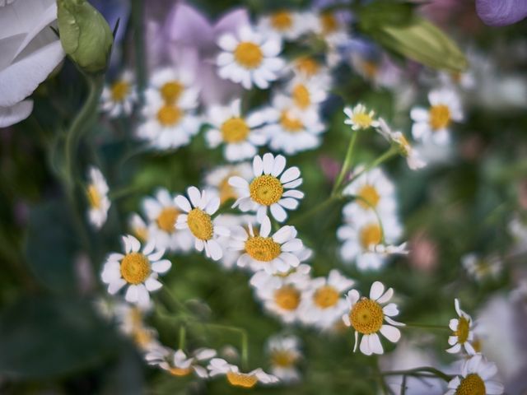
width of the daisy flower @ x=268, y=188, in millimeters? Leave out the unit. 18
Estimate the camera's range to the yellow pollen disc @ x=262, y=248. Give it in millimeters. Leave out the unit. 242
